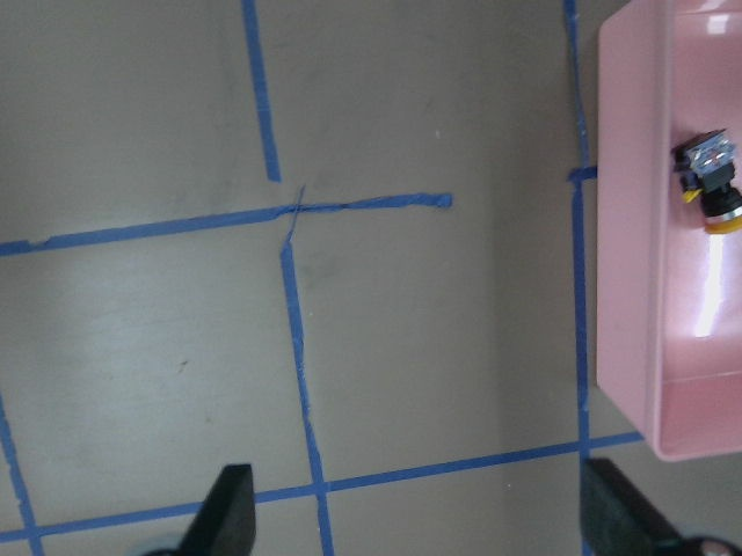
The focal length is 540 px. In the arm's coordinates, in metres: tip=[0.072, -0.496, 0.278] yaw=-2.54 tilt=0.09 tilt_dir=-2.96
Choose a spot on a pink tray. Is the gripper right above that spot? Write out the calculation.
Pink tray: at (670, 55)
Going straight down, the gripper lands at: (361, 303)
Gap right in the image ≈ 0.183 m
Gap up in the image ≈ 0.163 m
Image right, in the arm's axes = (cos(yaw), sin(yaw)) = (cos(-2.54), sin(-2.54)) = (-0.824, -0.566)
Image up, in the arm's axes = (-sin(yaw), cos(yaw)) = (0.566, -0.824)
Move = gap right × image right + gap up × image up = 0.183 × (-0.824, -0.566) + 0.163 × (0.566, -0.824) = (-0.059, -0.238) m
Target = tip + move = (0.072, -0.496) + (-0.059, -0.238) = (0.013, -0.734) m
Length of the move = √((-0.059)² + (-0.238)²) = 0.245 m
Lined up (within 0.02 m)? 0.245 ≥ 0.02, so no
